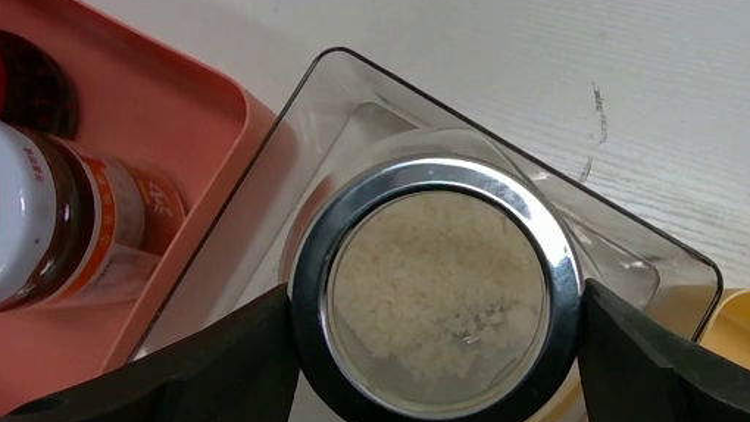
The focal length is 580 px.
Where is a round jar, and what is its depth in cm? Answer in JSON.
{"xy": [83, 222], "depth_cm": 18.3}
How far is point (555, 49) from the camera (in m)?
0.26
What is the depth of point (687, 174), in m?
0.25
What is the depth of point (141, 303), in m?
0.20
